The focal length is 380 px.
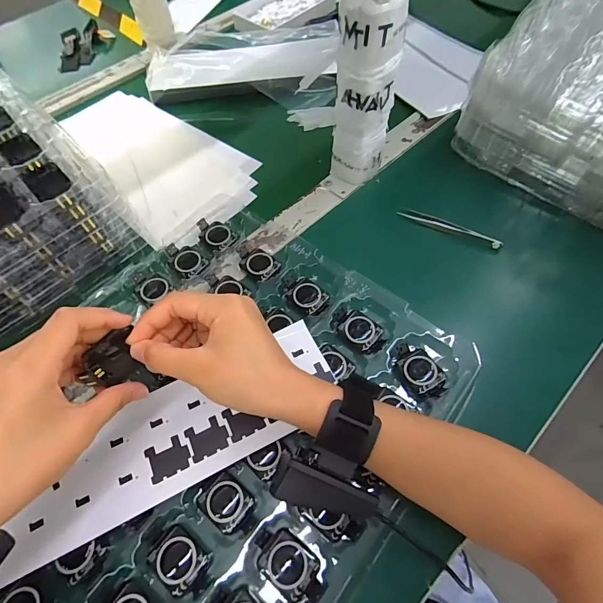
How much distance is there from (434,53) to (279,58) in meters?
0.260

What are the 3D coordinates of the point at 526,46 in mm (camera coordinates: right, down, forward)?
(234, -266, 391)

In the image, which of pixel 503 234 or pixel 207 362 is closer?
pixel 207 362

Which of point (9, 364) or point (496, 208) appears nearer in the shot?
point (9, 364)

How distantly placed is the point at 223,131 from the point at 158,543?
56.4 cm

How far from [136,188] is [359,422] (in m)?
0.420

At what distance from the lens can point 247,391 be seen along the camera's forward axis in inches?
9.39

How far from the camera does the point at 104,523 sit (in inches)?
11.02

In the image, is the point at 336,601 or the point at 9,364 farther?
the point at 336,601

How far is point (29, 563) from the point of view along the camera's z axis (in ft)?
0.880

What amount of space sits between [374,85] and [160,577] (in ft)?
1.464

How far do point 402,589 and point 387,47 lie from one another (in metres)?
0.435

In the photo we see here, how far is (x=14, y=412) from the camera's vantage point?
196 mm

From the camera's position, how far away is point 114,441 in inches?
12.01

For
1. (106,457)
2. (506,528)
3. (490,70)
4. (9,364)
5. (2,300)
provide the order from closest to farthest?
(9,364) → (506,528) → (106,457) → (2,300) → (490,70)

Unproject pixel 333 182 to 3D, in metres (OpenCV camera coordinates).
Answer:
(0.040, -0.149, 0.469)

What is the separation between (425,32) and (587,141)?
0.437 meters

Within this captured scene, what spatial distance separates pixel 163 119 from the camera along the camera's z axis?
1.845ft

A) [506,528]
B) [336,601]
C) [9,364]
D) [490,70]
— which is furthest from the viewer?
[490,70]

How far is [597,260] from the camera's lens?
40.7cm

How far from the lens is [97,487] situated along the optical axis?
29.0 centimetres

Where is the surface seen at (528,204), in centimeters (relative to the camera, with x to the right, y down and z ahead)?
(26.6, -11.3, 43.9)

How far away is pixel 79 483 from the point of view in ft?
0.955
